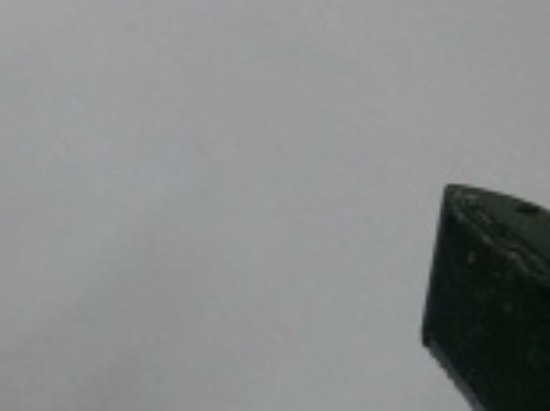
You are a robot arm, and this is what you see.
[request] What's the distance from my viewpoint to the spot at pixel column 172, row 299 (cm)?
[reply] 17.5 centimeters
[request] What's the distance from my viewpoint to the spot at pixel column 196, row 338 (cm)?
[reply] 17.2 centimeters
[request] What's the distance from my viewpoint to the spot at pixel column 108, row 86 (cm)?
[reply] 20.5 centimeters
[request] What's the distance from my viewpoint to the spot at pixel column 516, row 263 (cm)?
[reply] 9.4 centimeters
